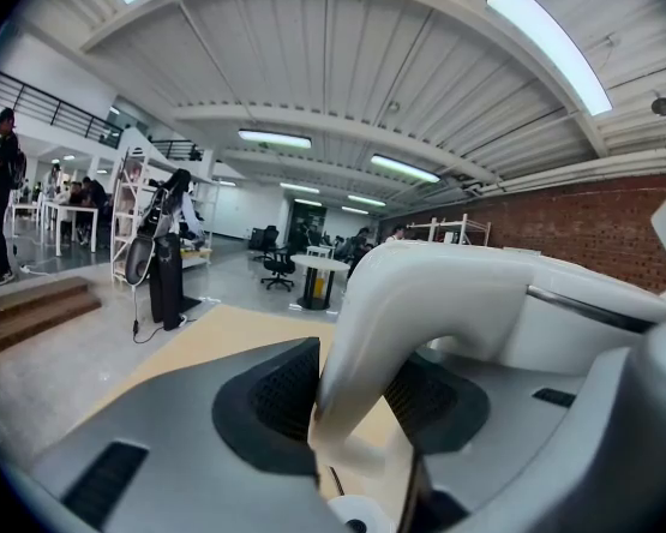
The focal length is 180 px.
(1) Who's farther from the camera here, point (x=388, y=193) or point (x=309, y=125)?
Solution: point (x=388, y=193)
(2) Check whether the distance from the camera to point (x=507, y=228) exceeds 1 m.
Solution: Yes.
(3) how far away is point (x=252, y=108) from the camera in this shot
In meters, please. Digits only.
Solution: 1.9
